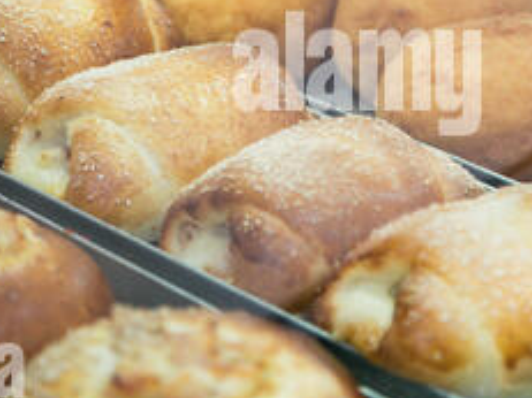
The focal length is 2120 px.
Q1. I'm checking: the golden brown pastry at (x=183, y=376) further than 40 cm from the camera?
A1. yes

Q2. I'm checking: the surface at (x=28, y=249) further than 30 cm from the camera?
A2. yes

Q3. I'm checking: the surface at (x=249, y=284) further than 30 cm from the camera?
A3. yes

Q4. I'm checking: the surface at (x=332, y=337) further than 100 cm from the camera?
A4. no

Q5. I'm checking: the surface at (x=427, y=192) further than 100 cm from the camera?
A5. no

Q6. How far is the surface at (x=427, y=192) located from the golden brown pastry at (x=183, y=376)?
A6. It's about 14.3 cm.

